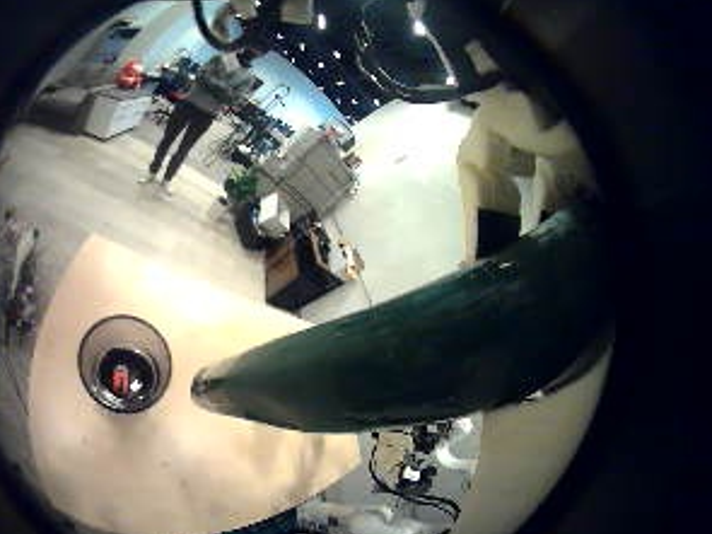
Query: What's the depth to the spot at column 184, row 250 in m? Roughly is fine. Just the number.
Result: 1.0
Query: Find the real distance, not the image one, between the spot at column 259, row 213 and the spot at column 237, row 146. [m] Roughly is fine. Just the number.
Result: 2.2
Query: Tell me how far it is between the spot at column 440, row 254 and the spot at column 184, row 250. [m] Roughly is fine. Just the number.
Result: 2.1
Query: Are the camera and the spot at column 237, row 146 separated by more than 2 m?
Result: Yes
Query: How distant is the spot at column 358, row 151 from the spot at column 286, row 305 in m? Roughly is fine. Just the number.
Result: 2.6
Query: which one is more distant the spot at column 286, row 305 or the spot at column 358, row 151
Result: spot at column 358, row 151
